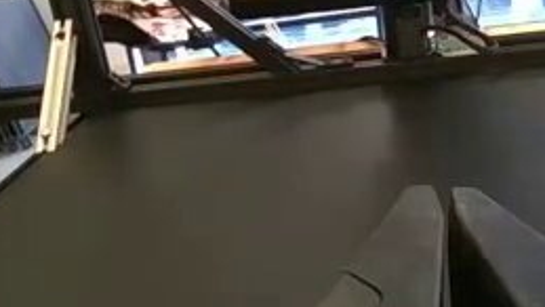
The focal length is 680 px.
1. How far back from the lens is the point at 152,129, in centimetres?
The point at 152,129 sits about 73.7 centimetres away.
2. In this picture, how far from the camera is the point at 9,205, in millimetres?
About 615 millimetres from the camera.
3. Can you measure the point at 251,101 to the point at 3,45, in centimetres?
Roughly 273.8 centimetres in a straight line.
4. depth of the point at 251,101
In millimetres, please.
I'd say 765 millimetres.
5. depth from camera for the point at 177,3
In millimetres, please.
I'd estimate 766 millimetres.
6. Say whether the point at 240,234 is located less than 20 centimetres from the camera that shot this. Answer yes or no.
No.
